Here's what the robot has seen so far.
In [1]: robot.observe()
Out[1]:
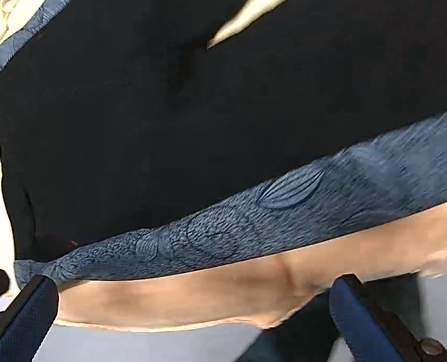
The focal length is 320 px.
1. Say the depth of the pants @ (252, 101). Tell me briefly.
It's about 0.225m away.
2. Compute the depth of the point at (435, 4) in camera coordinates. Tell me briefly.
About 0.167m.
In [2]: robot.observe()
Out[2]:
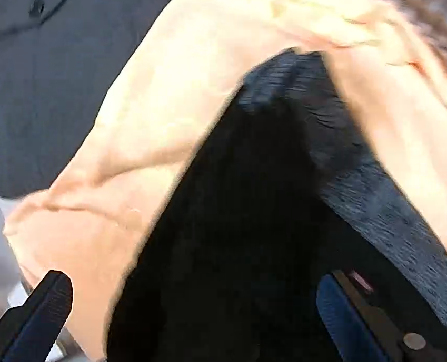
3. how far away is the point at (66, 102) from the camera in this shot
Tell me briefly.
About 0.270m from the camera.
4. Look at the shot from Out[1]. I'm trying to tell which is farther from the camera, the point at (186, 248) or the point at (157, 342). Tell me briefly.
The point at (157, 342) is farther.
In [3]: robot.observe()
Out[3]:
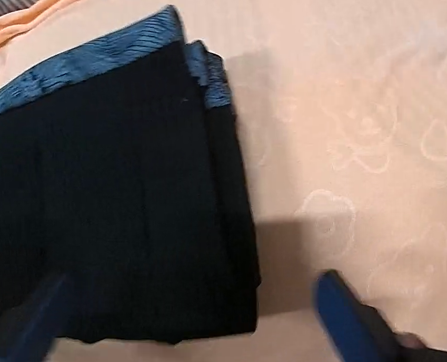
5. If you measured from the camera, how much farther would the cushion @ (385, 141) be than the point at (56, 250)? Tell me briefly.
By about 0.055m.
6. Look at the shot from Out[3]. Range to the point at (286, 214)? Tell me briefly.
Approximately 0.226m.
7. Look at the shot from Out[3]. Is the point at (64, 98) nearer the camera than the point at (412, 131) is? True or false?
True
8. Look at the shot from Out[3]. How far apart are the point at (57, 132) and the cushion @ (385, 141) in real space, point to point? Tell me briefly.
The distance is about 0.231m.
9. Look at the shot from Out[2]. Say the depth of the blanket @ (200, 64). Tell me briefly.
Close to 0.215m.
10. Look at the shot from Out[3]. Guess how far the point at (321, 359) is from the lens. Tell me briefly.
Its depth is about 0.208m.
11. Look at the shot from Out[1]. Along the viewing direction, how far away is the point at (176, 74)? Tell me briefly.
It's 0.253m away.
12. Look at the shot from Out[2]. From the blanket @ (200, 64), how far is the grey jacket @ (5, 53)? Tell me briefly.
Straight line: 0.260m.
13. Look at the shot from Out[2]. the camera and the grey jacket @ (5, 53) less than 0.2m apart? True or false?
False
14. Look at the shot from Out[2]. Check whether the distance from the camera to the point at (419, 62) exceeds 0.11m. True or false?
True
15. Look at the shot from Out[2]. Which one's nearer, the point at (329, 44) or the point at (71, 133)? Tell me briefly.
The nearer one is the point at (329, 44).
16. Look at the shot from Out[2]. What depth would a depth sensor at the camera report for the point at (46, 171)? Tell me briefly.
The depth is 0.291m.
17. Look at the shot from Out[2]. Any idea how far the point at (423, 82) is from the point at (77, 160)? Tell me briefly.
Around 0.273m, point to point.
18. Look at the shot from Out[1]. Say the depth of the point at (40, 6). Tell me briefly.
About 0.343m.
